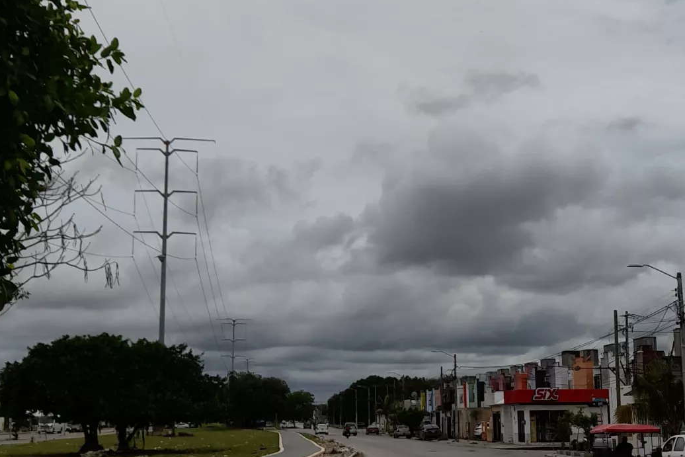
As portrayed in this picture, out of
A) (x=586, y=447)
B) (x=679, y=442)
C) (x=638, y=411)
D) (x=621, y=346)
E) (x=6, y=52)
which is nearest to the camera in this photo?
(x=6, y=52)

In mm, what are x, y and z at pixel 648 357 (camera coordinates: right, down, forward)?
(18541, 7801, 52361)

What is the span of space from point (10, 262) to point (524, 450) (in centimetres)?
5793

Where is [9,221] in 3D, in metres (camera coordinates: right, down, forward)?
(-2.18, -0.04, 5.75)

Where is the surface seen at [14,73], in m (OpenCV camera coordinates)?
(-2.03, -0.96, 5.43)

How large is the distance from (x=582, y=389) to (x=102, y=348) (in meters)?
45.5

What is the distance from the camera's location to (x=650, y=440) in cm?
4412

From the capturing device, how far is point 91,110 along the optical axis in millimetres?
5968

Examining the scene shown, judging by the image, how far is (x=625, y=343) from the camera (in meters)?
51.7

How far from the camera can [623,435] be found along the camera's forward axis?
92.9 feet

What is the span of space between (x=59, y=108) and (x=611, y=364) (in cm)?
6886

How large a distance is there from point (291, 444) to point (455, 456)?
558 inches

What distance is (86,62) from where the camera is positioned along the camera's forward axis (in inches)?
242

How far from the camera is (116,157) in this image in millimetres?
6118

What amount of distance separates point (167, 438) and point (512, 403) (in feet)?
95.7

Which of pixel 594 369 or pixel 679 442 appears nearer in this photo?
pixel 679 442

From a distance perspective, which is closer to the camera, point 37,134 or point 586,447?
point 37,134

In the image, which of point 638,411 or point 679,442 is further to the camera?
point 638,411

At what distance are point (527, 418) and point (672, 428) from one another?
37450 millimetres

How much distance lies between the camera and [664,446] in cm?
3069

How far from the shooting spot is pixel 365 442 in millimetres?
73899

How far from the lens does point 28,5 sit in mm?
5630

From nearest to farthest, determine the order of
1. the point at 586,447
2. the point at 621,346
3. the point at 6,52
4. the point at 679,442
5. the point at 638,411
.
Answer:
1. the point at 6,52
2. the point at 679,442
3. the point at 638,411
4. the point at 586,447
5. the point at 621,346
